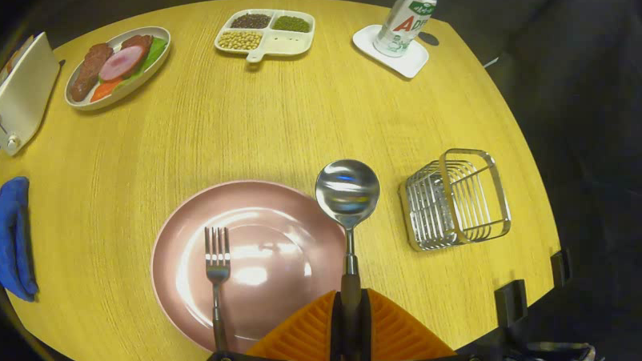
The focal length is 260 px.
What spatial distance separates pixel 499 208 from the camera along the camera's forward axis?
1.098ft

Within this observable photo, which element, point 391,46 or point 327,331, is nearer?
point 327,331

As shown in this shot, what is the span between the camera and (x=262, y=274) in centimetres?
23.8

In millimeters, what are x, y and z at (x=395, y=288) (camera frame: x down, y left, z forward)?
(138, -81, 261)

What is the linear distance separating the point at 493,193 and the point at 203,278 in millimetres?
411

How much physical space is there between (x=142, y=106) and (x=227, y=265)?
0.896 feet

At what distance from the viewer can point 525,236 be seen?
0.327m

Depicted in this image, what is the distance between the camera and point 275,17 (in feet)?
1.373

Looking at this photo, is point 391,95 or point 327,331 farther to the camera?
point 391,95

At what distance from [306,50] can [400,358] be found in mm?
443

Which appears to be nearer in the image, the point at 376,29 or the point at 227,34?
the point at 227,34

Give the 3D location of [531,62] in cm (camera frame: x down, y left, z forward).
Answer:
(-45.3, -64.5, 54.7)

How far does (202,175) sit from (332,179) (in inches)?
6.94

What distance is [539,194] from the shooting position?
37.4 cm

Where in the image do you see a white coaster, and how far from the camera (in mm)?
[415,62], 440 mm

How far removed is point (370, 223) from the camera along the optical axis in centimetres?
28.8

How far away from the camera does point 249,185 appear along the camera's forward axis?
0.248 m

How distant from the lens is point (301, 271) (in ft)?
0.802
